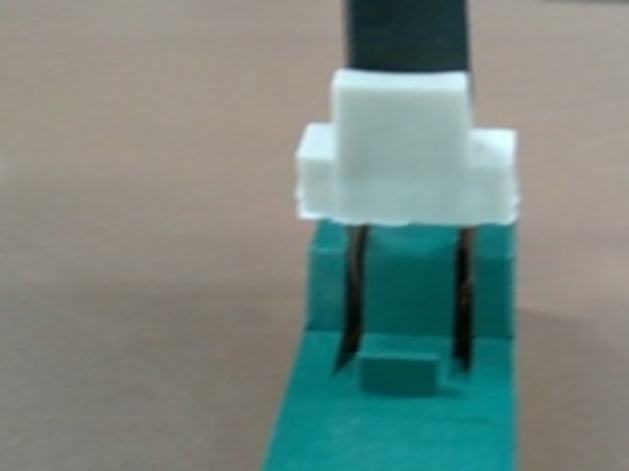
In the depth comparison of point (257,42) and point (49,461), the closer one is point (49,461).
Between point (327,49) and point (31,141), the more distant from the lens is point (327,49).
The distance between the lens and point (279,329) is 22 cm.
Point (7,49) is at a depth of 42 cm.
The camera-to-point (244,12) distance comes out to 45 cm.
